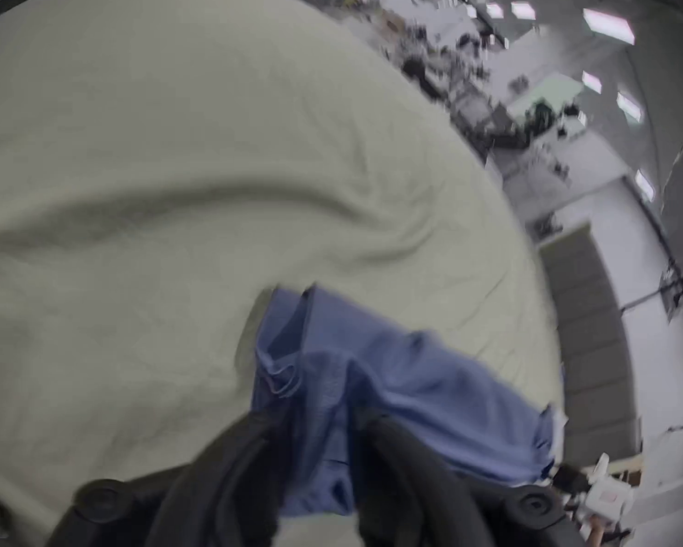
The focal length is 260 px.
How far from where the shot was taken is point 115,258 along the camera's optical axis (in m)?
0.091

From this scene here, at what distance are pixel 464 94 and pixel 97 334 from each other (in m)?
4.830

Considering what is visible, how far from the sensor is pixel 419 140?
43.6cm

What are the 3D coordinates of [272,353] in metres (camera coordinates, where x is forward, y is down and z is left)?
(0.116, 0.038, 0.032)

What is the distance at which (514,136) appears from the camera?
80.79 inches

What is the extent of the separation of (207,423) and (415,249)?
0.237 m

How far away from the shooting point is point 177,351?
99 mm

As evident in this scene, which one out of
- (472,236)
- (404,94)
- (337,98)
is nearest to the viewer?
(337,98)

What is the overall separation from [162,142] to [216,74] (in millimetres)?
115

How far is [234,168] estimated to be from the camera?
15.1cm

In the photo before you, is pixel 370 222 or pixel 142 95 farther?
pixel 370 222

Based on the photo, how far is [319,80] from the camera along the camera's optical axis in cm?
29.2

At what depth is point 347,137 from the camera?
0.265 m

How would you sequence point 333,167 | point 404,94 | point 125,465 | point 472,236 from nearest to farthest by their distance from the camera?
point 125,465, point 333,167, point 472,236, point 404,94

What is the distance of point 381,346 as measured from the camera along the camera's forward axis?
5.08 inches

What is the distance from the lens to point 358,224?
0.212 m

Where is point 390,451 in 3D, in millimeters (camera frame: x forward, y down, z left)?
(61, 49, -14)

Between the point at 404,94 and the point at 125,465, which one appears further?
the point at 404,94

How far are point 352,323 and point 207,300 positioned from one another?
0.239 feet

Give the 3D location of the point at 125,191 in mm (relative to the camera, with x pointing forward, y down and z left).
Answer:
(101, -45, 111)

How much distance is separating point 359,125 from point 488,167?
102.64 inches

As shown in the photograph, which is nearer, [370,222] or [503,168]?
[370,222]

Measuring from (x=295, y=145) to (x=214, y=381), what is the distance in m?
0.187
